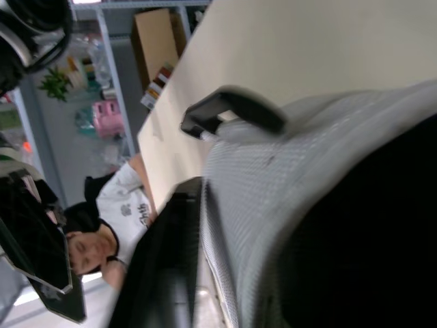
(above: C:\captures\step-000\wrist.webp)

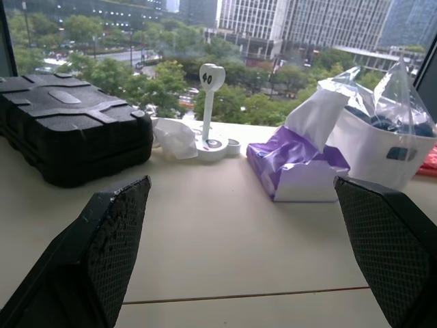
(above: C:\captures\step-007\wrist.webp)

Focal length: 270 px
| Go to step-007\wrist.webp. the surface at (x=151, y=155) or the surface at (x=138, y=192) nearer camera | The surface at (x=138, y=192). |
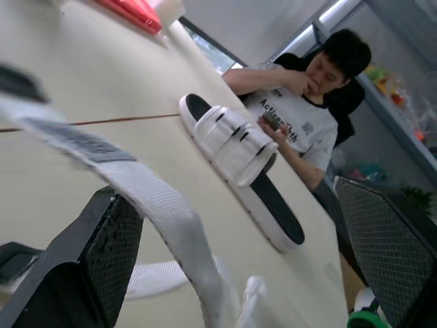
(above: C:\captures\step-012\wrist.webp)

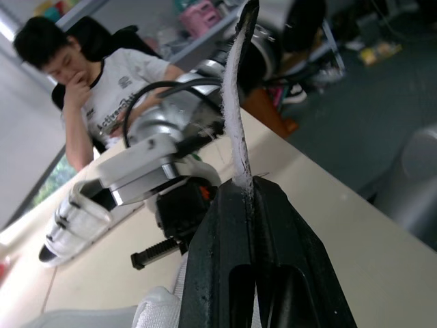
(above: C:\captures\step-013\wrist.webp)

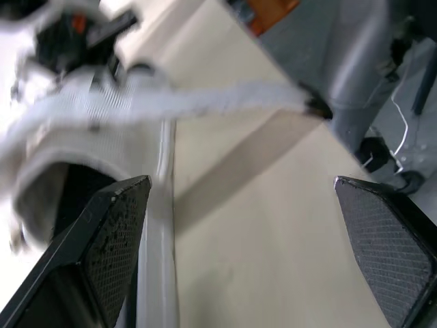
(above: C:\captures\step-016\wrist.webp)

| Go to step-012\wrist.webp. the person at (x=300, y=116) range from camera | 106.9 cm. |
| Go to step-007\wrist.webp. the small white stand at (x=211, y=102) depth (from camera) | 43.3 cm. |
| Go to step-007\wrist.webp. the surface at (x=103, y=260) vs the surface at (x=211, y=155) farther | The surface at (x=211, y=155). |
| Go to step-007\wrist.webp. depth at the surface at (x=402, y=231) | 6.5 cm. |
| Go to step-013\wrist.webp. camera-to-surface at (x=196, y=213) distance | 19.6 cm. |
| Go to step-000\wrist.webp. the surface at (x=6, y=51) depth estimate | 23.3 cm. |
